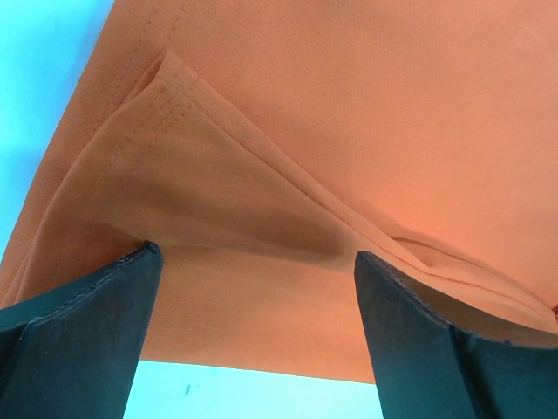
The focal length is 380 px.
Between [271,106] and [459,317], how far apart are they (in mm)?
93

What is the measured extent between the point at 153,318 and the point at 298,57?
0.123 m

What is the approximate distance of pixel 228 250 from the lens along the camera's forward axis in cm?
16.2

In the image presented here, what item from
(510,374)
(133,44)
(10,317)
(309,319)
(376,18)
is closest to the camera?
(510,374)

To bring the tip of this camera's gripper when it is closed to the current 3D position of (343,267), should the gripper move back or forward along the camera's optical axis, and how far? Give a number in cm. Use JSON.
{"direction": "forward", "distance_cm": 3.9}

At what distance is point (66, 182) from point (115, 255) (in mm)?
34

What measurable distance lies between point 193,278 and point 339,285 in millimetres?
76

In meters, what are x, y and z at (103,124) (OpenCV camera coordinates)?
(-0.056, -0.027, 0.118)

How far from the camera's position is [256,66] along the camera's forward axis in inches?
5.10

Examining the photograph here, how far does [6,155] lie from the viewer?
4.48 inches

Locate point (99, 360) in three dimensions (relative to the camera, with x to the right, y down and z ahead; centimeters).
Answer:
(-4.8, 4.1, 9.9)

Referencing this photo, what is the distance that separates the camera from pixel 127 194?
0.130m

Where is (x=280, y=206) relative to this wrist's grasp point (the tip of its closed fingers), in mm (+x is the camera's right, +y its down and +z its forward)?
(10, -20, 5)

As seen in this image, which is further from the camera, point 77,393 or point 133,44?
point 133,44

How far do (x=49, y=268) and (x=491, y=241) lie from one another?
0.230 meters

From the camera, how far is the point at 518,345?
0.059 m

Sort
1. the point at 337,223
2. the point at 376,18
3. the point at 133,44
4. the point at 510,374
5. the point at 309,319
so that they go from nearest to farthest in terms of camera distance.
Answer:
the point at 510,374 → the point at 133,44 → the point at 376,18 → the point at 337,223 → the point at 309,319

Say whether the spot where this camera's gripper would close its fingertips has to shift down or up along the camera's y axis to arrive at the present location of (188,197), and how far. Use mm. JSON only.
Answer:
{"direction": "up", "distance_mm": 23}

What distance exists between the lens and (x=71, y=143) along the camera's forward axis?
0.389 ft

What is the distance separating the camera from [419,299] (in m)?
0.094

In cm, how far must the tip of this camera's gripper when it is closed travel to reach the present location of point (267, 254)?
2.1

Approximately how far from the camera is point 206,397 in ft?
0.688

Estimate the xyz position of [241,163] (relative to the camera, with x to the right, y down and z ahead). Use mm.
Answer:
(-14, -17, 139)

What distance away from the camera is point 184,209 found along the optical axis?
14.3 centimetres

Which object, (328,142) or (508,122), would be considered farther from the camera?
(508,122)

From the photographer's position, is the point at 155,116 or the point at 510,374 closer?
the point at 510,374

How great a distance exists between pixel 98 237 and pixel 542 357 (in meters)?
0.131
